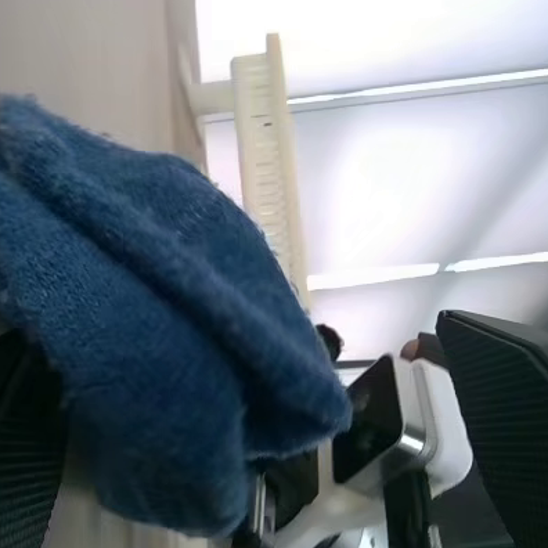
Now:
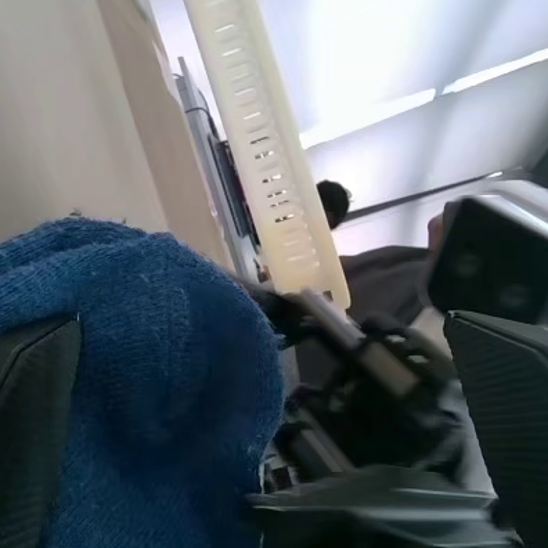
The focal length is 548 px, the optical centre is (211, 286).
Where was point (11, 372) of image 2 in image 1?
on the gripper
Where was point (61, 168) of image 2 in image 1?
hidden
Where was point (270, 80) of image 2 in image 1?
[291, 211]
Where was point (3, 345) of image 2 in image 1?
on the gripper
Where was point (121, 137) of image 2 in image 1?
hidden
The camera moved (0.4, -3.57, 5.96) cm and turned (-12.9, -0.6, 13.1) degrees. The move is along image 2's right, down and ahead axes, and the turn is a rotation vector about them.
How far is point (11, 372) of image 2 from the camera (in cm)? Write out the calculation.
Same point in image 1: it moves with the camera, so can't triangulate
Estimated depth: about 7.5 cm
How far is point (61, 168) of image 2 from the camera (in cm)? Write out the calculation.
Same point in image 1: hidden, so can't triangulate
Estimated depth: about 19.6 cm
